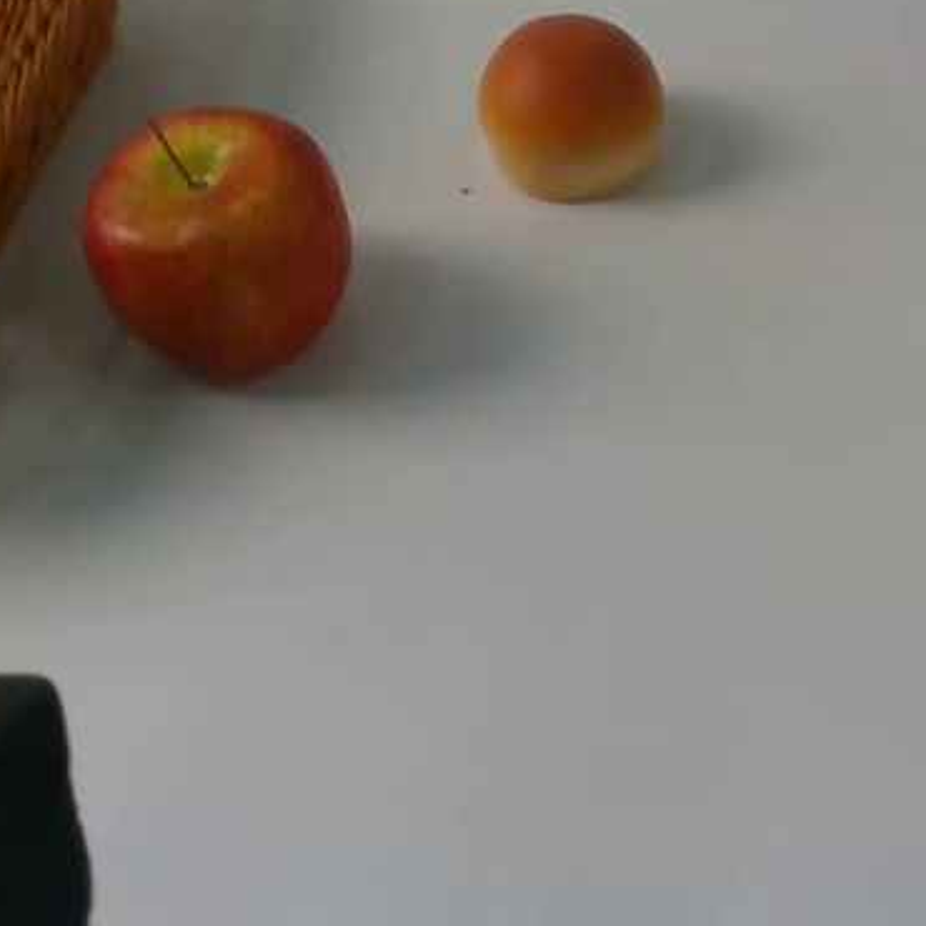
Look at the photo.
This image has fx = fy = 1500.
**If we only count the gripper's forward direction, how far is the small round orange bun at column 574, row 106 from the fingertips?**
40.8 cm

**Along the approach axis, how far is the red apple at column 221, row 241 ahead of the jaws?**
32.3 cm

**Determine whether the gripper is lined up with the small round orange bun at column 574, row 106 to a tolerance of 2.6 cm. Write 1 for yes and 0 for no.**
0

